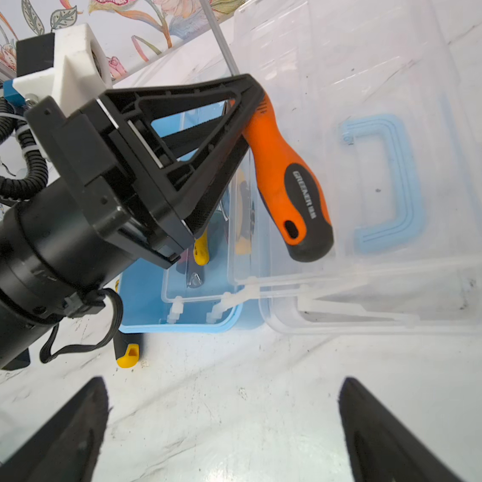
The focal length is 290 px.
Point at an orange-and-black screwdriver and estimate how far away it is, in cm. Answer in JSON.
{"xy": [289, 187], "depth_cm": 15.1}
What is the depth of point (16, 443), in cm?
44.2
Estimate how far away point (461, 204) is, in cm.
22.6
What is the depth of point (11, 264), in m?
0.127
